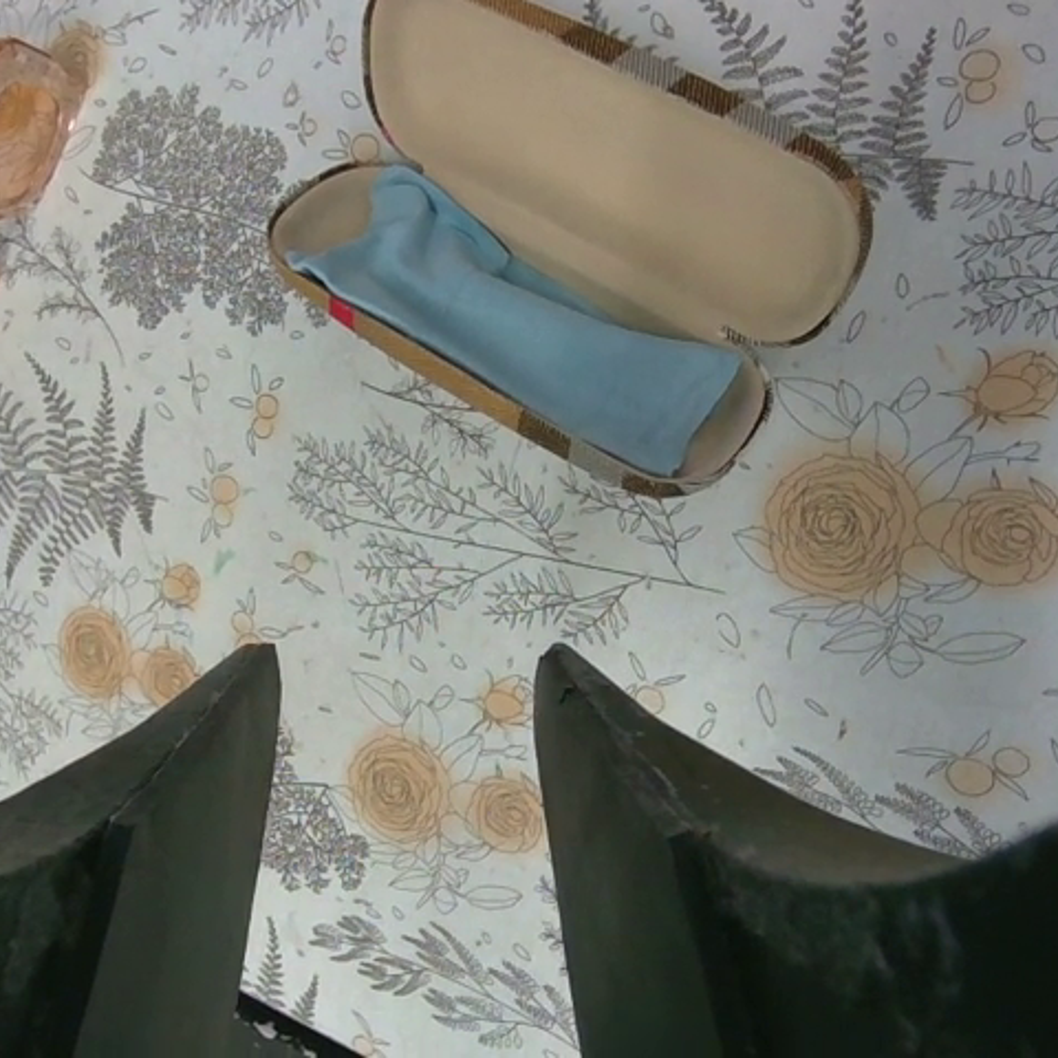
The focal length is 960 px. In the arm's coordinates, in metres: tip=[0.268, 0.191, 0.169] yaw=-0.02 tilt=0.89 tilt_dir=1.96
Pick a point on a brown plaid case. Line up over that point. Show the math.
Brown plaid case: pixel (602, 463)
Where the gripper would land: (645, 559)
Gap right in the picture ~ -0.001 m
Gap up in the picture ~ 0.030 m
Picture right, in the arm's axes = (cos(yaw), sin(yaw)) = (cos(-0.02), sin(-0.02)) = (1.000, -0.020)
Picture up, in the arm's axes = (-sin(yaw), cos(yaw)) = (0.020, 1.000)
Move = gap right * picture right + gap up * picture up = -0.001 * (1.000, -0.020) + 0.030 * (0.020, 1.000) = (0.000, 0.030) m
Target = tip + move = (0.268, 0.191) + (0.000, 0.030) = (0.268, 0.221) m
Distance to move = sqrt(0.000**2 + 0.030**2) = 0.030 m
Lined up before the move (within 0.02 m)? 0.030 >= 0.02, so no
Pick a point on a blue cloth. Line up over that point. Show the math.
Blue cloth: pixel (616, 384)
Where the gripper would land: (645, 559)
Gap right in the picture ~ -0.003 m
Gap up in the picture ~ 0.052 m
Picture right, in the arm's axes = (cos(yaw), sin(yaw)) = (cos(-0.02), sin(-0.02)) = (1.000, -0.020)
Picture up, in the arm's axes = (-sin(yaw), cos(yaw)) = (0.020, 1.000)
Move = gap right * picture right + gap up * picture up = -0.003 * (1.000, -0.020) + 0.052 * (0.020, 1.000) = (-0.002, 0.052) m
Target = tip + move = (0.268, 0.191) + (-0.002, 0.052) = (0.266, 0.243) m
Distance to move = sqrt((-0.002)**2 + 0.052**2) = 0.052 m
Lined up before the move (within 0.02 m)? 0.052 >= 0.02, so no
